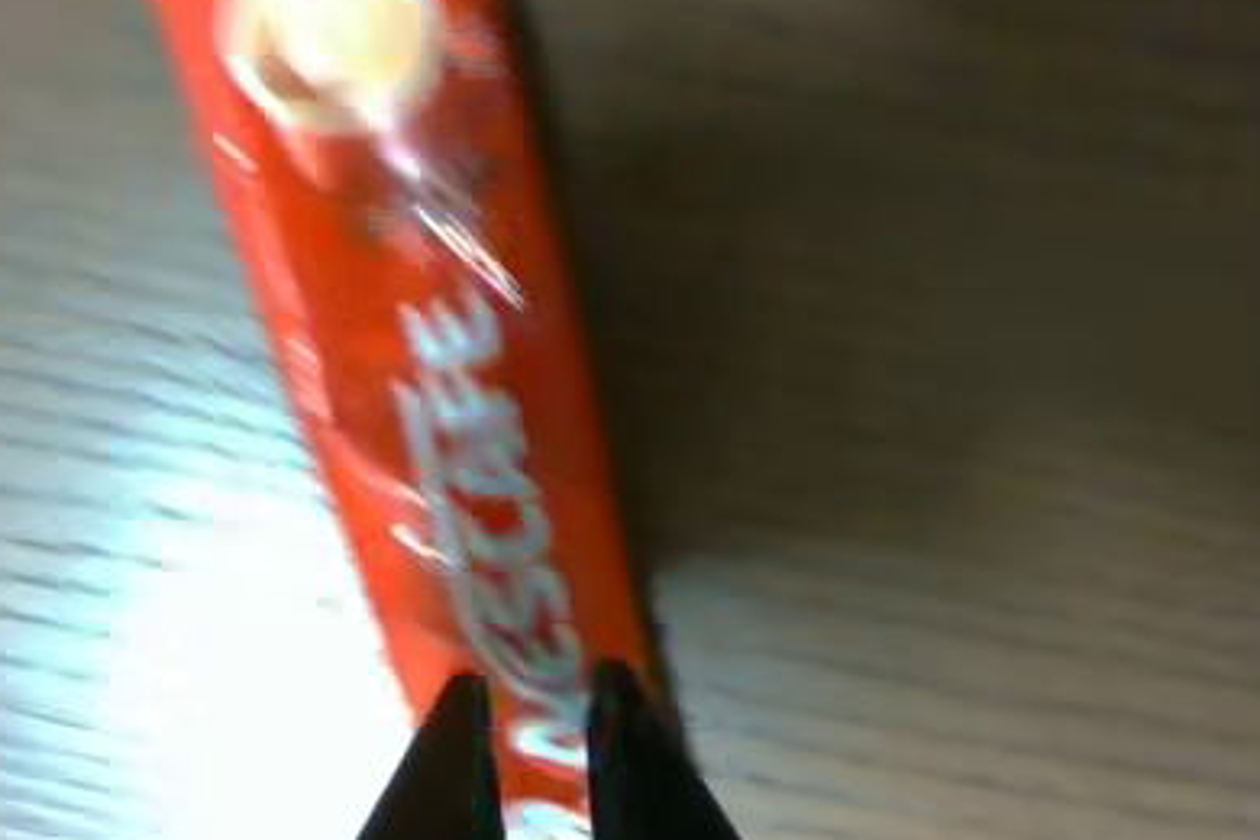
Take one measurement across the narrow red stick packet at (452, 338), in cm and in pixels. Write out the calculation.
Real size ~ 2.9 cm
Endpoints: (292, 388), (569, 302)
Apparent size = sqrt((569 - 292)**2 + (388 - 302)**2) = 290 px
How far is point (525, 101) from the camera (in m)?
0.098
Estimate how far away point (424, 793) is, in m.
0.071
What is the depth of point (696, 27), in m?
0.102
